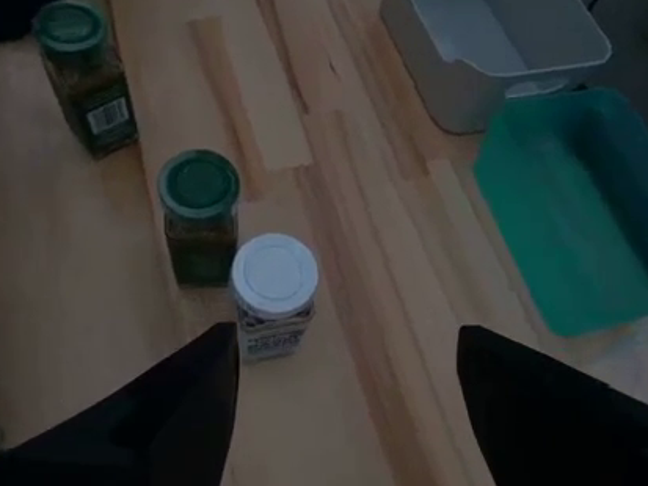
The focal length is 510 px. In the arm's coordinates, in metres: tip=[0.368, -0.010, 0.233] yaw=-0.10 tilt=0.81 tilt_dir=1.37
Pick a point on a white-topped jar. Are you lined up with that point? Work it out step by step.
White-topped jar: pixel (272, 292)
Going straight down, the gripper lands at: (283, 449)
Error right in the picture ≈ -0.015 m
Error up in the picture ≈ 0.066 m
Picture right, in the arm's axes = (cos(yaw), sin(yaw)) = (cos(-0.10), sin(-0.10)) = (0.995, -0.100)
Picture up, in the arm's axes = (-sin(yaw), cos(yaw)) = (0.100, 0.995)
Move = error right × picture right + error up × picture up = -0.015 × (0.995, -0.100) + 0.066 × (0.100, 0.995) = (-0.008, 0.067) m
Goal = tip + move = (0.368, -0.010) + (-0.008, 0.067) = (0.360, 0.057) m
Length of the move = √((-0.008)² + 0.067²) = 0.067 m
Lined up (within 0.02 m)? 0.067 ≥ 0.02, so no
